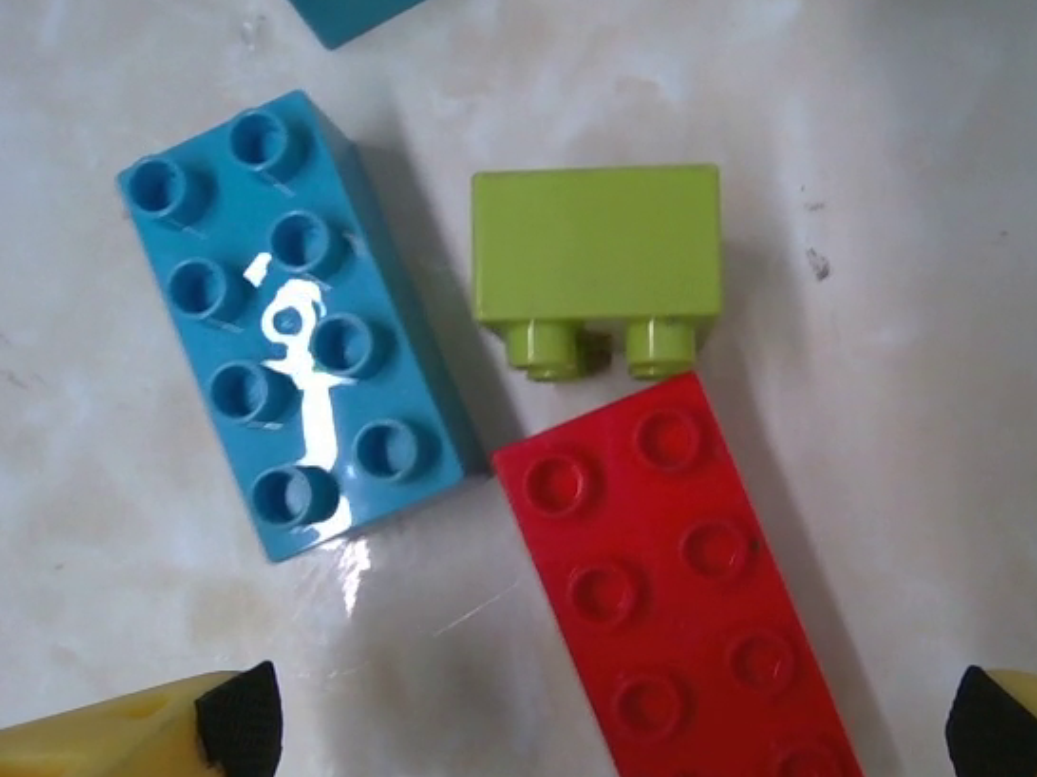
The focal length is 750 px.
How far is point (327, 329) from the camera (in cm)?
10.4
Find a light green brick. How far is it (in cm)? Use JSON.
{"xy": [599, 249], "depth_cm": 9.3}
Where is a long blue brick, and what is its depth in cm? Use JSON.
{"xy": [295, 325], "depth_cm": 10.8}
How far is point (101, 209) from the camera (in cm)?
12.9
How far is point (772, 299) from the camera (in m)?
0.124
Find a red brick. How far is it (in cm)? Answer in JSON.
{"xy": [680, 620], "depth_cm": 10.3}
